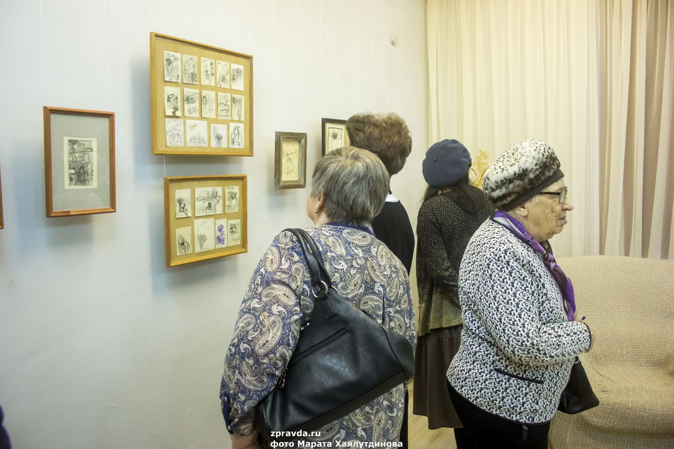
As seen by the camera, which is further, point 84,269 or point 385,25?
point 385,25

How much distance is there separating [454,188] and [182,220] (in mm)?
1184

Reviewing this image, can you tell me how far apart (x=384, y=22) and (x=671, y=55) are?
177 centimetres

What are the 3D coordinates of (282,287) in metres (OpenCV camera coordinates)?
(-0.13, 0.15, 1.10)

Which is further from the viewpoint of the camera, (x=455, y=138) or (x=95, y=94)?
(x=455, y=138)

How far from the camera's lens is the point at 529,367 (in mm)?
1345

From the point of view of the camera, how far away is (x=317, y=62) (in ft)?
8.76

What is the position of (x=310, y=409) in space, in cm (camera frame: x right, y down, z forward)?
(-6, 41, 106)

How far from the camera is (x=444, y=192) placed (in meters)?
2.15

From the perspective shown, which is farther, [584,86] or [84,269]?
[584,86]

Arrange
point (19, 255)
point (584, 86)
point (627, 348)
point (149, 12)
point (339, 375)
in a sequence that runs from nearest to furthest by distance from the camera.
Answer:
point (339, 375)
point (19, 255)
point (149, 12)
point (627, 348)
point (584, 86)

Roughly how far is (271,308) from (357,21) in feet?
7.90

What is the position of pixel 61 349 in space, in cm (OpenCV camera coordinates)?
(-95, 43, 164)

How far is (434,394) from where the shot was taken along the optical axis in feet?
7.32

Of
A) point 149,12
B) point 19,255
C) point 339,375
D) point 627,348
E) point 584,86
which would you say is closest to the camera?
point 339,375

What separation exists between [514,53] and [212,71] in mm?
2332

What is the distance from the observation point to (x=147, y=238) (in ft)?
6.20

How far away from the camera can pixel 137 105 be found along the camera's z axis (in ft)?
5.98

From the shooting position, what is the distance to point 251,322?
109 cm

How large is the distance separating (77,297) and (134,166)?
52cm

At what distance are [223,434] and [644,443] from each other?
2.00 metres

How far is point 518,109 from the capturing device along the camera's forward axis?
3.41 m

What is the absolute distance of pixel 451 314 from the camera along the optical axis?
2.17 meters
